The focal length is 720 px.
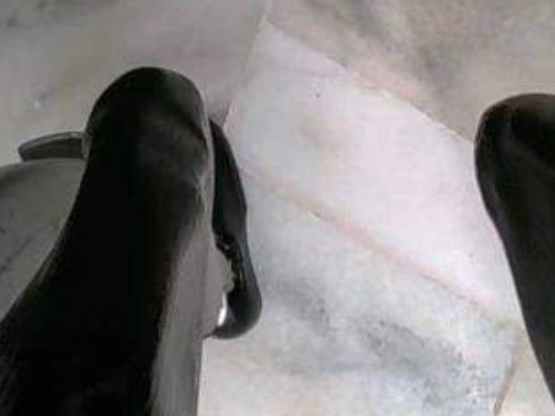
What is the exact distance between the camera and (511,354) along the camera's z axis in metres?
0.643

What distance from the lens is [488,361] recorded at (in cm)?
64.3

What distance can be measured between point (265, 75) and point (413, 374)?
0.947 ft

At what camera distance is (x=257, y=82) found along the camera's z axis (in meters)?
0.618

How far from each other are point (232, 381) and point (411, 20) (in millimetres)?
351

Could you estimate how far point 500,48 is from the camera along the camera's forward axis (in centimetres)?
61.1

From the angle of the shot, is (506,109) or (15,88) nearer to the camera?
(506,109)

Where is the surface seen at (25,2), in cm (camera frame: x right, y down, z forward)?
(-22.2, -18.1, 61.2)

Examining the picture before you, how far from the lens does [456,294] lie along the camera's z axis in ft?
2.087

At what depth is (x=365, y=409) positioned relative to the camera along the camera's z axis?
25.61 inches

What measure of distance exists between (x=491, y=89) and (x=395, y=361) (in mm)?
249

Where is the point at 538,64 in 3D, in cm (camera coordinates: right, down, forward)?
(22.2, -12.2, 61.2)

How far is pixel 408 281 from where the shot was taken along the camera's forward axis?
2.084ft

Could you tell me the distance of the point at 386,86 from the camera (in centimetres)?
61.6

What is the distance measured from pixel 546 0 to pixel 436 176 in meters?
0.177

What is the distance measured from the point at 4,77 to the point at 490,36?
42.5cm

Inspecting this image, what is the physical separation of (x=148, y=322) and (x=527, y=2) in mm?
611

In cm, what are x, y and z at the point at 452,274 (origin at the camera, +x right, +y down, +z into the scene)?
(15.0, 5.6, 63.4)

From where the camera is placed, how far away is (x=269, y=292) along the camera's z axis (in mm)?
639
